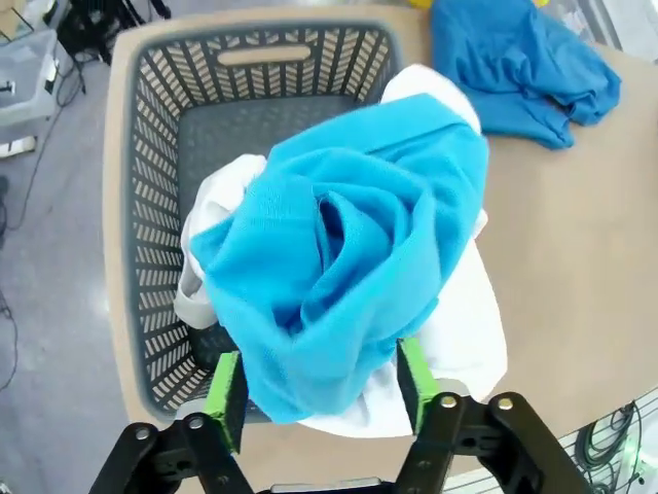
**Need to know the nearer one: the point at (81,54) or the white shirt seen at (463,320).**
the white shirt seen at (463,320)

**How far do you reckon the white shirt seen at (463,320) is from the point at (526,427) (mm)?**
around 182 mm

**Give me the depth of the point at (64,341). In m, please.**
around 1.152 m

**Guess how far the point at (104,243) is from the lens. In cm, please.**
around 35.8 cm

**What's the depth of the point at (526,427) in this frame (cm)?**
around 8.2 cm

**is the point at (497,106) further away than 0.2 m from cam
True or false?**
true

